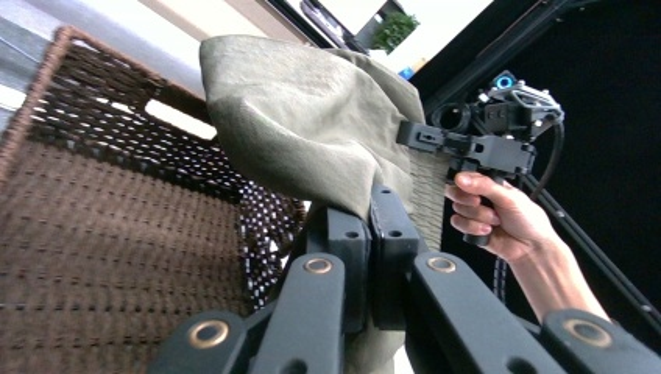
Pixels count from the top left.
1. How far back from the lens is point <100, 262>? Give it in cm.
29.5cm
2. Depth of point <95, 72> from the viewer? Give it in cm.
31.2cm
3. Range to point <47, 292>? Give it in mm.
254mm
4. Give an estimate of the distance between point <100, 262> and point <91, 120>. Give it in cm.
14.8cm
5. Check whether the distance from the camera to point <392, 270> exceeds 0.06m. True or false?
True
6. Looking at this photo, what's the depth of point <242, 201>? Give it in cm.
47.7cm
